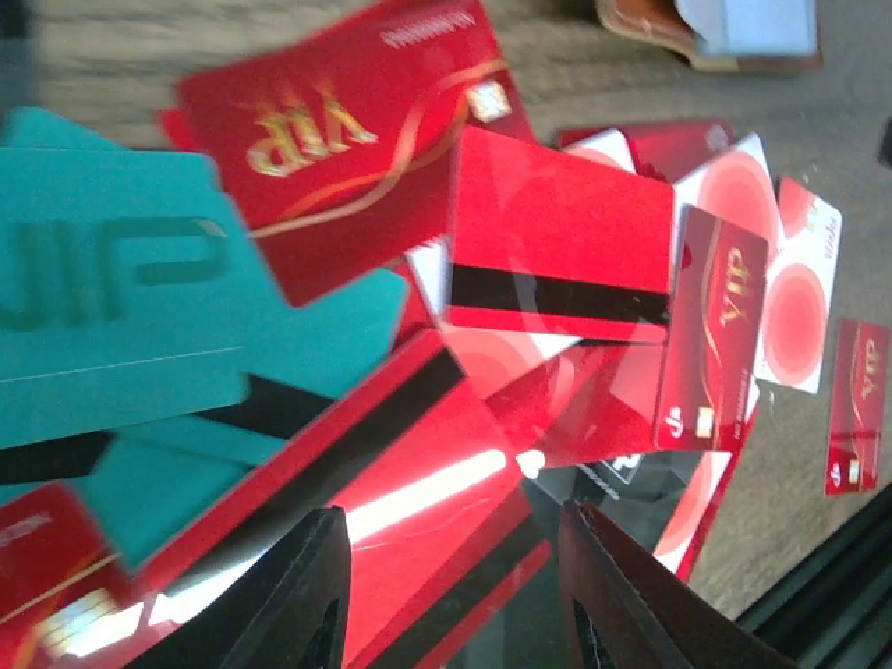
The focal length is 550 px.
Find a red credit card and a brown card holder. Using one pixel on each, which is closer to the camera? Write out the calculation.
Red credit card: at (862, 349), depth ≈ 27.0 cm
Brown card holder: at (651, 21), depth ≈ 15.1 cm
Comparison: 15.1 < 27.0
Closer: brown card holder
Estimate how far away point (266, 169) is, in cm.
12.2
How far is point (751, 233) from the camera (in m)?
0.214
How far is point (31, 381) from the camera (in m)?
0.101
